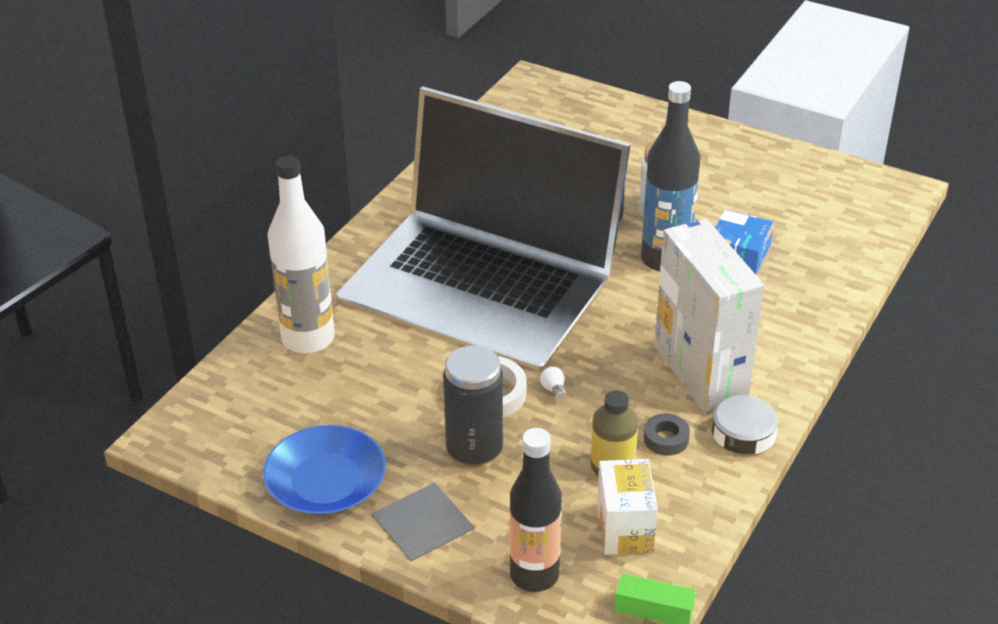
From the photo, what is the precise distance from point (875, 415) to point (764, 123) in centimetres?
70.5

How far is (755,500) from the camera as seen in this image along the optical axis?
6.284 ft

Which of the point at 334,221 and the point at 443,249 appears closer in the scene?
the point at 443,249

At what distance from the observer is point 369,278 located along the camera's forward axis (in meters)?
2.243

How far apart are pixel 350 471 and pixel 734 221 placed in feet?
2.398

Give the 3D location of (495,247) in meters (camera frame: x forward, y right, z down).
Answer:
(2.298, -0.005, -0.098)

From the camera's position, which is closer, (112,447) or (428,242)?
(112,447)

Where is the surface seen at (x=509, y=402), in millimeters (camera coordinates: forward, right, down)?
(2021, 14, 121)

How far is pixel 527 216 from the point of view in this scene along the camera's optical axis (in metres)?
2.269

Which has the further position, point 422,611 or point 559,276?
point 422,611

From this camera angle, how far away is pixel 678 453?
197.9 centimetres

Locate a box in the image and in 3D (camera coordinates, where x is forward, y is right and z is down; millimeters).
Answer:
[746,236], at (2258, 371, -113)

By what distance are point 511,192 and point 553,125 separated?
0.439 feet

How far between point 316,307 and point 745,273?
592 mm

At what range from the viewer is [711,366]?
77.76 inches

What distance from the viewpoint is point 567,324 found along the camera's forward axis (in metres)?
2.161

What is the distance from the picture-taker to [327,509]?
188.3cm

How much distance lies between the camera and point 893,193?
2.420m

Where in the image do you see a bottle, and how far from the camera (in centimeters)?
(535, 518), 172.0 centimeters
